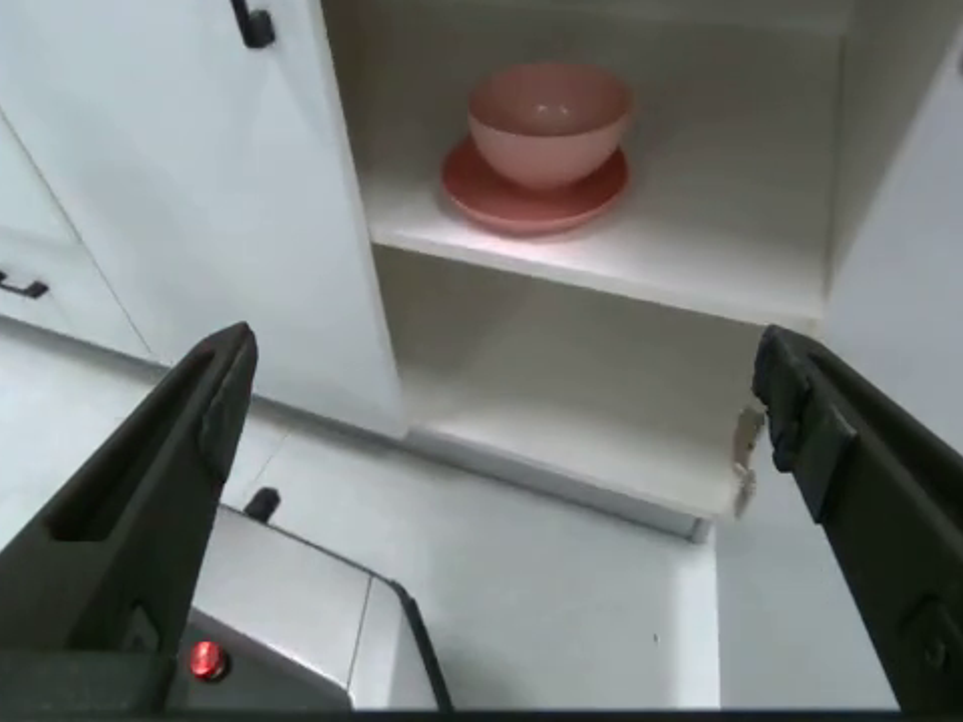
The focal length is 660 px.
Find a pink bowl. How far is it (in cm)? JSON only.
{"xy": [550, 109], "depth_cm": 59.6}
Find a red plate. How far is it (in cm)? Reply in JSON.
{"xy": [518, 211], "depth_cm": 54.2}
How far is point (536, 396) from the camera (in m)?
0.778
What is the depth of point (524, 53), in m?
0.734
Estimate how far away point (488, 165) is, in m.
0.580
